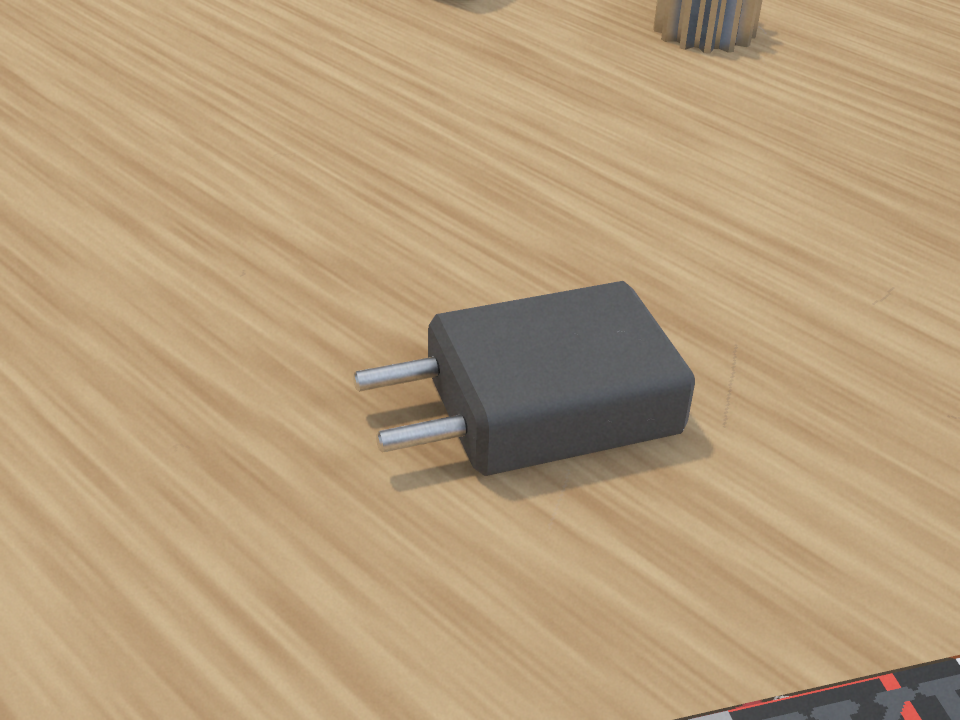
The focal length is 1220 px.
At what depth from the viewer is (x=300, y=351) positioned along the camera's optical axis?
0.899ft

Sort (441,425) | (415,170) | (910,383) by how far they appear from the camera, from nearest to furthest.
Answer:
1. (441,425)
2. (910,383)
3. (415,170)

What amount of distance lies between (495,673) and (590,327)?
7.9 centimetres

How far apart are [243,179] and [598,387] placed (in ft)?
0.447

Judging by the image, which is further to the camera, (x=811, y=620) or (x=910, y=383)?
(x=910, y=383)

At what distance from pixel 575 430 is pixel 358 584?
0.053m

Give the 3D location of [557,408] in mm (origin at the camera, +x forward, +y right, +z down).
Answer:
(237, 15, 9)

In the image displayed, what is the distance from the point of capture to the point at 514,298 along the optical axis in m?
0.292

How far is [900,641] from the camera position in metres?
0.216

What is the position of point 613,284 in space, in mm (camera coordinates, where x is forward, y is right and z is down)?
(267, 29, -17)

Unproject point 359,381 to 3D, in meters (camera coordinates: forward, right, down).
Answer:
(0.251, -0.025, 0.004)

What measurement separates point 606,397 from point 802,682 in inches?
2.55

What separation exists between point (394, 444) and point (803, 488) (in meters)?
0.083

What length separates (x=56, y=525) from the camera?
0.232 metres

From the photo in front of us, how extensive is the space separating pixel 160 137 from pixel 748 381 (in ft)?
0.596

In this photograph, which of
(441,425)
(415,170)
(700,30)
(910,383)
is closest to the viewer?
(441,425)

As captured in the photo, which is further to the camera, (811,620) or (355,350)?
(355,350)

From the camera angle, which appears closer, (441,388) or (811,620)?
(811,620)

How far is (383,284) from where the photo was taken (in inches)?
11.59

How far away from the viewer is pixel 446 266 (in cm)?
30.1

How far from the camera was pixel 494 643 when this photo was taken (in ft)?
0.700

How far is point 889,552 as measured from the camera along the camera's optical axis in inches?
9.15

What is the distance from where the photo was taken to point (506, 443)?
0.238m
